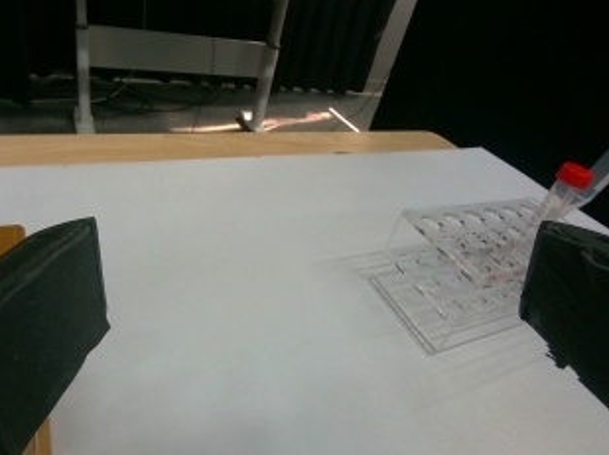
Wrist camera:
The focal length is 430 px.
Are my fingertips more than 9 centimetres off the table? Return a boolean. true
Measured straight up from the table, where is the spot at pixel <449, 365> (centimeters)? 0.0 centimetres
